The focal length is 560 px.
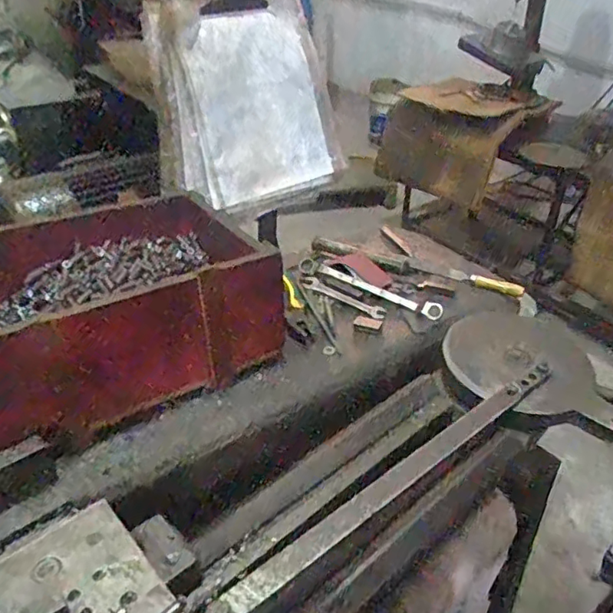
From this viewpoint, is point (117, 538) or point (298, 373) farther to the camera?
point (298, 373)

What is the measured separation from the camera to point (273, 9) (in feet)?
2.88

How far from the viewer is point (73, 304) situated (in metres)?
0.69

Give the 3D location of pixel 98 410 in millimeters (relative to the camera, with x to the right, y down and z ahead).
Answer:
(-225, 112, 654)

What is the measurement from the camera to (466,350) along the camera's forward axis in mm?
698

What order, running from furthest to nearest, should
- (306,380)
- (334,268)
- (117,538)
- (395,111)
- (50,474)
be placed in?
(395,111) → (334,268) → (306,380) → (50,474) → (117,538)

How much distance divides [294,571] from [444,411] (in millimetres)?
259

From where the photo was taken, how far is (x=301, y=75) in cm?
92.6

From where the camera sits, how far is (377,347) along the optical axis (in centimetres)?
77.7

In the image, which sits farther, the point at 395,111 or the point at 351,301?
the point at 395,111

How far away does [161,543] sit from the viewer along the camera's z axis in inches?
19.61

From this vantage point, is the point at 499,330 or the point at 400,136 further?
the point at 400,136

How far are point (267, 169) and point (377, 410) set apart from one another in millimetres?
467

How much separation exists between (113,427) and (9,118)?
2.666ft

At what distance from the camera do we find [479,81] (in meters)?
0.85

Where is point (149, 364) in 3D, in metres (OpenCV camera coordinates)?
(-0.181, 0.066, 0.690)

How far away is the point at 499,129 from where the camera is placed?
0.92 meters

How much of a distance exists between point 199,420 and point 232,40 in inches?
22.52

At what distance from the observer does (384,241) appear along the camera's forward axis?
99.3cm

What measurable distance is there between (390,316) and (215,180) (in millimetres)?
343

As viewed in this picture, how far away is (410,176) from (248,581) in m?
0.85

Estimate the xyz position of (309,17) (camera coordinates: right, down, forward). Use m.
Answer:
(0.007, -0.476, 0.913)

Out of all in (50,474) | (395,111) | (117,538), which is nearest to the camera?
(117,538)
